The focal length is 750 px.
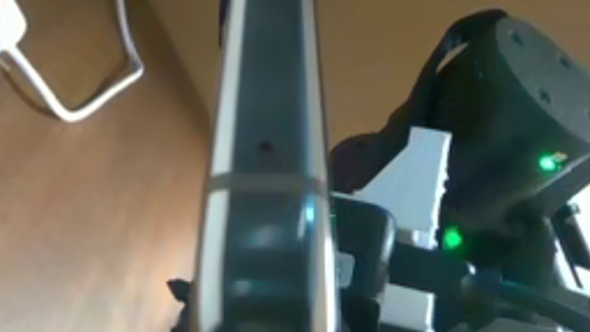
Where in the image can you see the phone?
(268,70)

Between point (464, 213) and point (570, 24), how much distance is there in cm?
72.9

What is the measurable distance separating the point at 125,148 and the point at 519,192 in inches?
23.13

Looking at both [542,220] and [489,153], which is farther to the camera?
[542,220]

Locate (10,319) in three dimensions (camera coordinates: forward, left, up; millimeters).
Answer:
(544, 202, -107)

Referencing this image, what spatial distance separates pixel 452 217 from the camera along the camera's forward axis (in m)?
0.284

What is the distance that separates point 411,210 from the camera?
197 millimetres

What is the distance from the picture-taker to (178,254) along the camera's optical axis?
837mm

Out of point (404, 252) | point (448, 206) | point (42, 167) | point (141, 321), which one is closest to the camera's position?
point (404, 252)

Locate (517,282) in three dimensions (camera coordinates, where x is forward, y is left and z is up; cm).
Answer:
(30.4, -8.7, -4.5)

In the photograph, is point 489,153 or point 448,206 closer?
point 489,153

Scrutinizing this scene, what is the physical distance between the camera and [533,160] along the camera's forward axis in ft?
0.837

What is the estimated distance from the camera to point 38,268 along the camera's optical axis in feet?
1.942

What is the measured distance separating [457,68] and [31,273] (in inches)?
16.66

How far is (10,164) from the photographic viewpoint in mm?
593

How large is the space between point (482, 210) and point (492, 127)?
0.036 metres

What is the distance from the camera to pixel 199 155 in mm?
985

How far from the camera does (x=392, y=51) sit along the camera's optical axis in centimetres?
97.7
